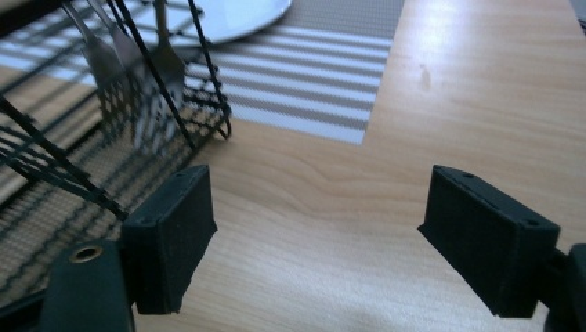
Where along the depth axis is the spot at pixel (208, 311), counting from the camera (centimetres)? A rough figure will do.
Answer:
roughly 15 centimetres
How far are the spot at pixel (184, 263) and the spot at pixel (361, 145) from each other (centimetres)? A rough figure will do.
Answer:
roughly 16 centimetres
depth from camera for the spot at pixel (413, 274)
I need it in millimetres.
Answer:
roughly 159 millimetres
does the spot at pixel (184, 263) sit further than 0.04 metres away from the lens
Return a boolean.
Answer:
true
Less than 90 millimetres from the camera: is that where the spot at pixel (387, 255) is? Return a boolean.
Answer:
false
